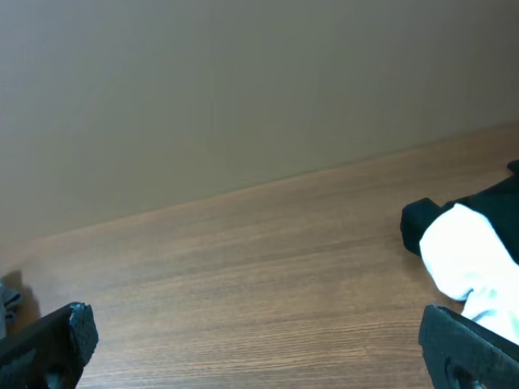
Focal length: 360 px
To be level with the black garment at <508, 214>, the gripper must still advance 233 millimeters.
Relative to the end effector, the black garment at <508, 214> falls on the right.
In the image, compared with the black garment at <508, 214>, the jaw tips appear lower.
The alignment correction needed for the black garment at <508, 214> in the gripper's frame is 243 millimeters right and 92 millimeters down.
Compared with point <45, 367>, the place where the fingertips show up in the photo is higher.
